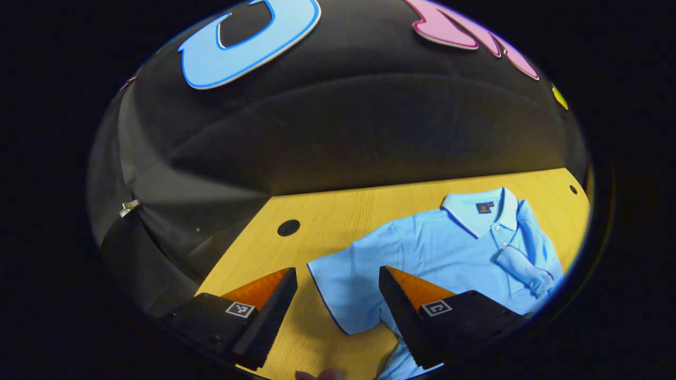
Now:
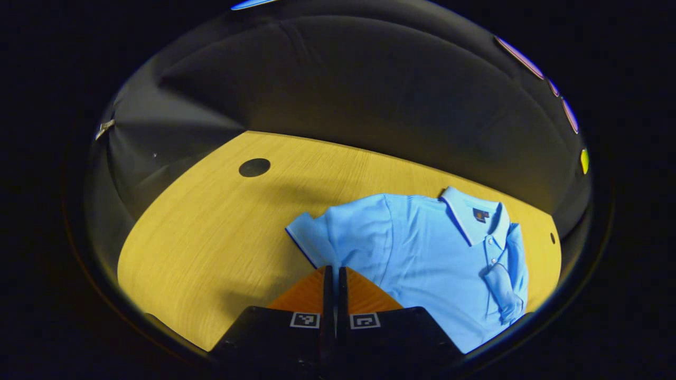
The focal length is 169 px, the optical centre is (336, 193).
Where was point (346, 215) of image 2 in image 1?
[364, 244]
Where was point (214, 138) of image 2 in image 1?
[245, 208]
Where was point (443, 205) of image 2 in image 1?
[445, 212]
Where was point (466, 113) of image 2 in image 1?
[431, 128]
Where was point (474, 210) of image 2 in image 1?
[477, 205]
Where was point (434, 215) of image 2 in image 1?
[438, 223]
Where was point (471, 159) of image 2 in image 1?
[458, 161]
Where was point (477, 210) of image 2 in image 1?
[481, 204]
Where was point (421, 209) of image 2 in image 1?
[425, 222]
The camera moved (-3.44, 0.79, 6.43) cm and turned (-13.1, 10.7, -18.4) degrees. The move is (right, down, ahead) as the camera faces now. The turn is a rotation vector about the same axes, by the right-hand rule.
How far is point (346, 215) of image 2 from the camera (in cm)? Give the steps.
In image 1: (364, 244)
Lens distortion: too large to triangulate
Depth ≈ 18.4 cm
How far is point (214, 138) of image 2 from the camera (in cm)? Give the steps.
In image 1: (245, 208)
Lens distortion: too large to triangulate
Depth ≈ 29.3 cm
